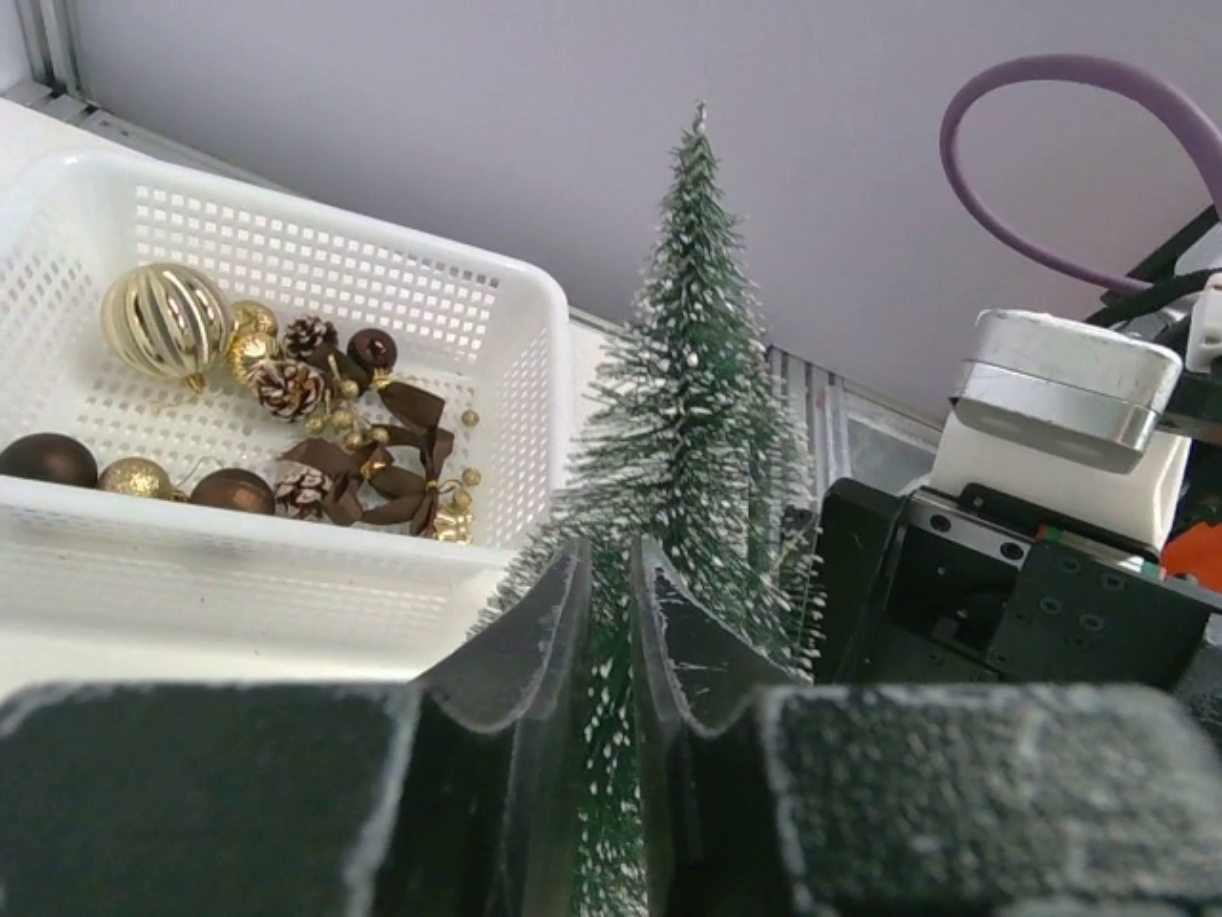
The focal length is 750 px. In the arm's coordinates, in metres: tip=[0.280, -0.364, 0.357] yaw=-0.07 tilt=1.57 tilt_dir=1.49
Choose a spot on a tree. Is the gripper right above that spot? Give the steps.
Tree: pixel (690, 463)
Where the gripper would land: (389, 878)
Offset right in the image: about 0.021 m
Offset up in the image: about 0.032 m
Image right, in the arm's axes = (cos(yaw), sin(yaw)) = (cos(-0.07), sin(-0.07)) = (0.998, -0.070)
Image up, in the arm's axes = (-sin(yaw), cos(yaw)) = (0.070, 0.998)
Move = offset right * image right + offset up * image up = 0.021 * (0.998, -0.070) + 0.032 * (0.070, 0.998) = (0.023, 0.030) m
Target = tip + move = (0.280, -0.364) + (0.023, 0.030) = (0.303, -0.334) m
Length of the move = sqrt(0.023^2 + 0.030^2) = 0.038 m
Lined up (within 0.02 m)? 0.038 >= 0.02, so no
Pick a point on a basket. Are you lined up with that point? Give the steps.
Basket: pixel (128, 574)
Where the gripper would land: (389, 878)
Offset right in the image: about -0.180 m
Offset up in the image: about 0.148 m
Image right, in the arm's axes = (cos(yaw), sin(yaw)) = (cos(-0.07), sin(-0.07)) = (0.998, -0.070)
Image up, in the arm's axes = (-sin(yaw), cos(yaw)) = (0.070, 0.998)
Move = offset right * image right + offset up * image up = -0.180 * (0.998, -0.070) + 0.148 * (0.070, 0.998) = (-0.169, 0.160) m
Target = tip + move = (0.280, -0.364) + (-0.169, 0.160) = (0.111, -0.204) m
Length of the move = sqrt((-0.169)^2 + 0.160^2) = 0.233 m
Lined up (within 0.02 m)? 0.233 >= 0.02, so no
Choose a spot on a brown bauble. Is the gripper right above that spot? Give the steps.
Brown bauble: pixel (231, 488)
Where the gripper would land: (389, 878)
Offset right in the image: about -0.133 m
Offset up in the image: about 0.187 m
Image right, in the arm's axes = (cos(yaw), sin(yaw)) = (cos(-0.07), sin(-0.07)) = (0.998, -0.070)
Image up, in the arm's axes = (-sin(yaw), cos(yaw)) = (0.070, 0.998)
Move = offset right * image right + offset up * image up = -0.133 * (0.998, -0.070) + 0.187 * (0.070, 0.998) = (-0.120, 0.196) m
Target = tip + move = (0.280, -0.364) + (-0.120, 0.196) = (0.160, -0.168) m
Length of the move = sqrt((-0.120)^2 + 0.196^2) = 0.230 m
Lined up (within 0.02 m)? 0.230 >= 0.02, so no
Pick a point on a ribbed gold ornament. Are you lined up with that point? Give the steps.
Ribbed gold ornament: pixel (167, 323)
Where the gripper would land: (389, 878)
Offset right in the image: about -0.199 m
Offset up in the image: about 0.283 m
Image right, in the arm's axes = (cos(yaw), sin(yaw)) = (cos(-0.07), sin(-0.07)) = (0.998, -0.070)
Image up, in the arm's axes = (-sin(yaw), cos(yaw)) = (0.070, 0.998)
Move = offset right * image right + offset up * image up = -0.199 * (0.998, -0.070) + 0.283 * (0.070, 0.998) = (-0.179, 0.296) m
Target = tip + move = (0.280, -0.364) + (-0.179, 0.296) = (0.101, -0.068) m
Length of the move = sqrt((-0.179)^2 + 0.296^2) = 0.346 m
Lined up (within 0.02 m)? 0.346 >= 0.02, so no
